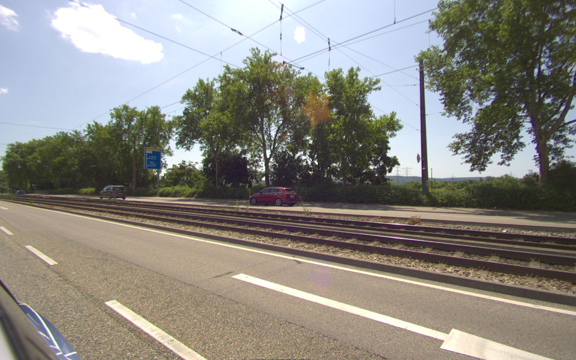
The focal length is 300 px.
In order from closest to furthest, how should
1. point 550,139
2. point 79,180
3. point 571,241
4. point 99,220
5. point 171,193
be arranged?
point 571,241, point 99,220, point 550,139, point 171,193, point 79,180

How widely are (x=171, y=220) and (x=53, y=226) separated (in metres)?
4.54

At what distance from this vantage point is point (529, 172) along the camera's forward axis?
2072cm

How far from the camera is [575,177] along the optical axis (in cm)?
1835

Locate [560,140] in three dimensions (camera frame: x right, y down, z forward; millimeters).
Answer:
(19715, -2677, 21310)

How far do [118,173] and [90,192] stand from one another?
13405mm

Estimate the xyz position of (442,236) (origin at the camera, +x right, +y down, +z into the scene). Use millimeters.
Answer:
(4561, 1595, 8592)

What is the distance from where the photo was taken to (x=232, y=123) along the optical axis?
28.8 metres

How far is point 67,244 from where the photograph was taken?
7.92m

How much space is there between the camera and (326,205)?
2498cm

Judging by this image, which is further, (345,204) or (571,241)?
(345,204)

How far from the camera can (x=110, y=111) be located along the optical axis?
56880 mm

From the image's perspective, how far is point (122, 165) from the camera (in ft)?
184

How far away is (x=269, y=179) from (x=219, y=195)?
8.29 meters

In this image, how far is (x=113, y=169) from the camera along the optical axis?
196 feet

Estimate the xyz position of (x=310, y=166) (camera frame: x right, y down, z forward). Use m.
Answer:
(3.71, -1.65, 40.58)

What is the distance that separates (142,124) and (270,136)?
101 feet

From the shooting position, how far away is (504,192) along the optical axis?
20.3m

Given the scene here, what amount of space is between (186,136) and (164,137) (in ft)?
71.5

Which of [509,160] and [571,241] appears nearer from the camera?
[571,241]

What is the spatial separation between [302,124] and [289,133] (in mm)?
2348

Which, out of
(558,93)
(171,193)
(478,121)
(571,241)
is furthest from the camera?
(171,193)
